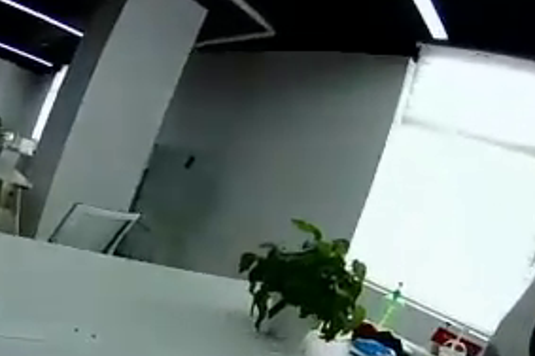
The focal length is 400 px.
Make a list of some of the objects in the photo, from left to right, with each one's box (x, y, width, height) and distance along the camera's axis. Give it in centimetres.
- gray office chair: [49, 203, 91, 51], 142.6 cm
- green potted plant: [238, 220, 129, 121], 103.1 cm

